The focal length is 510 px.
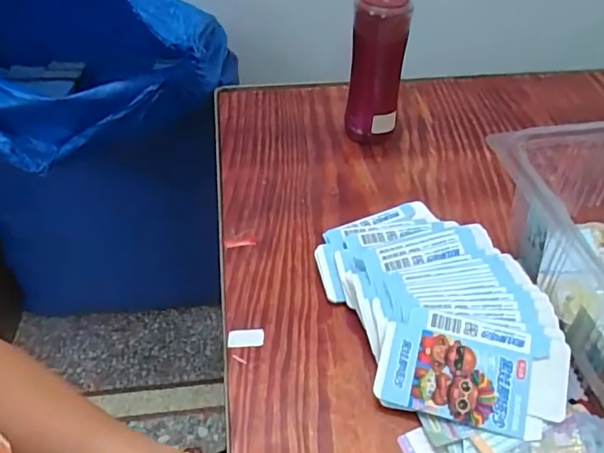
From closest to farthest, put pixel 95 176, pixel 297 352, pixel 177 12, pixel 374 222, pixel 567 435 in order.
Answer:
pixel 567 435 → pixel 297 352 → pixel 374 222 → pixel 177 12 → pixel 95 176

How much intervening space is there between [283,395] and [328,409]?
0.04m

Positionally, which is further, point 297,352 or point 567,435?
point 297,352

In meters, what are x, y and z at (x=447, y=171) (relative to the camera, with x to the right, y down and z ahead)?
(0.188, -0.072, 0.647)

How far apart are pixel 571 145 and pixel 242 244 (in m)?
0.35

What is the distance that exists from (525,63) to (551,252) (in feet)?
1.52

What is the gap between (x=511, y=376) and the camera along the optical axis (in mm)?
410

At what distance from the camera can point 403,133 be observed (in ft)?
2.29

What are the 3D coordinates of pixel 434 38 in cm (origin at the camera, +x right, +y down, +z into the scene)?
(19.4, -27.6, 73.2)

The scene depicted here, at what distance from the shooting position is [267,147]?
682 millimetres

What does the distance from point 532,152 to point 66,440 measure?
1.469 feet

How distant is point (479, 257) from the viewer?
48.4cm

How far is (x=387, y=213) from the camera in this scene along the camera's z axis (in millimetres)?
583

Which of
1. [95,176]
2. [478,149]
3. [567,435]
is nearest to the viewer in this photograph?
[567,435]

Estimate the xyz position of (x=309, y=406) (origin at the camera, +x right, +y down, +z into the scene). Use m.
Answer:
(0.006, 0.150, 0.428)

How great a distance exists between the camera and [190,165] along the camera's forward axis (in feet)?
2.71

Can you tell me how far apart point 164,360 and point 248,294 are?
761mm

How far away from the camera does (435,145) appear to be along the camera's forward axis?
67.9cm

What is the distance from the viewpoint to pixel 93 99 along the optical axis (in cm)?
76.3

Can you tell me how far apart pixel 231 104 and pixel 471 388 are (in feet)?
1.80

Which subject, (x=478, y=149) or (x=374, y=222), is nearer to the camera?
(x=374, y=222)

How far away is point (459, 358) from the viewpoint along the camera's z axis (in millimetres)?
423

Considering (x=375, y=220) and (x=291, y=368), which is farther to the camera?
(x=375, y=220)
